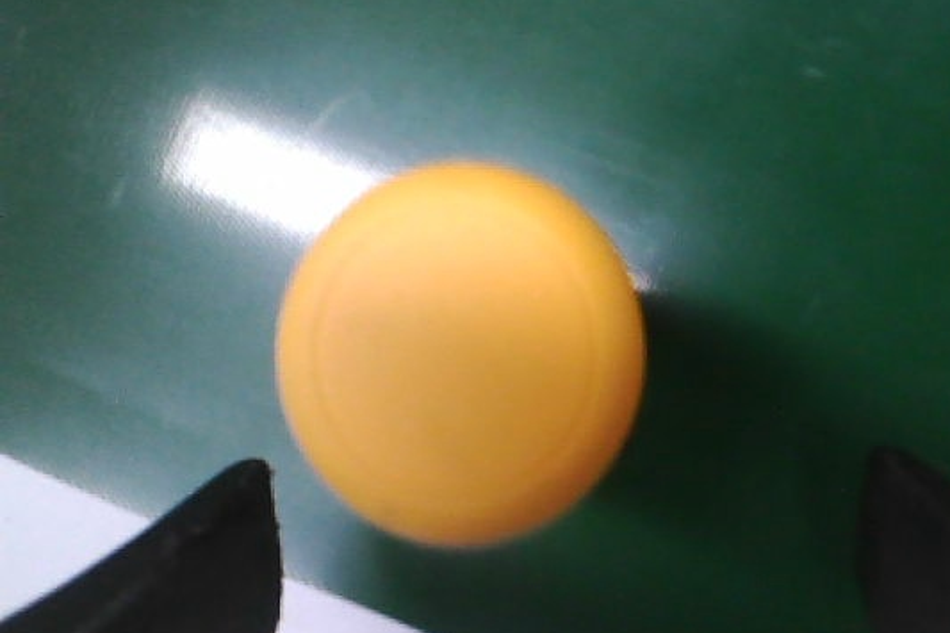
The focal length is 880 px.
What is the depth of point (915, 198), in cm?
16.3
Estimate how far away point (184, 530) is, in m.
0.092
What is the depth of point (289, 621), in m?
0.233
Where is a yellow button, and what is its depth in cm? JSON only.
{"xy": [460, 339], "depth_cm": 9.3}
